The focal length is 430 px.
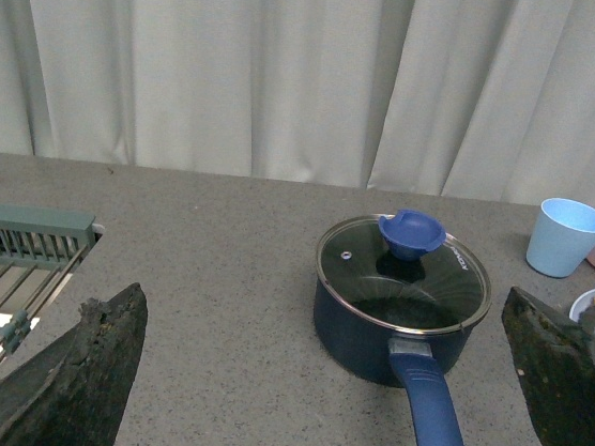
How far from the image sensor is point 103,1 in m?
0.602

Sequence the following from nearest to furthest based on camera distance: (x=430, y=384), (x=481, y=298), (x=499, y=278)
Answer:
(x=430, y=384) < (x=481, y=298) < (x=499, y=278)

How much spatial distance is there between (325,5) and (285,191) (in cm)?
28.1

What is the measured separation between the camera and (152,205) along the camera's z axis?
0.640 metres

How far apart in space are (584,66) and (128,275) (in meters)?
0.679

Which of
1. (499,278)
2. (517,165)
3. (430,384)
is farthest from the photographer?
(517,165)

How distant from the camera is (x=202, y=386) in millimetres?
389

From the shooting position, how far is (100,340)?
76mm

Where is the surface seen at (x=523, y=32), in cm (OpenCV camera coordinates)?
(29.7, -25.0, 56.6)

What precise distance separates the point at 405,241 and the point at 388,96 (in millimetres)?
325

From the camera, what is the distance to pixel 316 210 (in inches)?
26.27

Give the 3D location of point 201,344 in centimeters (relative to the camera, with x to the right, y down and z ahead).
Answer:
(-9.7, 12.3, 42.8)

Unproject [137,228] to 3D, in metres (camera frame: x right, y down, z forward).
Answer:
(-0.225, 0.007, 0.591)

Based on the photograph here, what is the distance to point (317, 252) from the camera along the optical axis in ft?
1.401

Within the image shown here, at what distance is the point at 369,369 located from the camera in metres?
0.398

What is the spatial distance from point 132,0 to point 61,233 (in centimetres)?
34.5

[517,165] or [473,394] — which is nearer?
[473,394]

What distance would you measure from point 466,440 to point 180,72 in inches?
23.37

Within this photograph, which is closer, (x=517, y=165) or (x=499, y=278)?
(x=499, y=278)

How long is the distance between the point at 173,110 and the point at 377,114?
323 millimetres

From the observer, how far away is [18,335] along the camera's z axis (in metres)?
0.468

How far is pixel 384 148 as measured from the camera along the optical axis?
0.680 meters
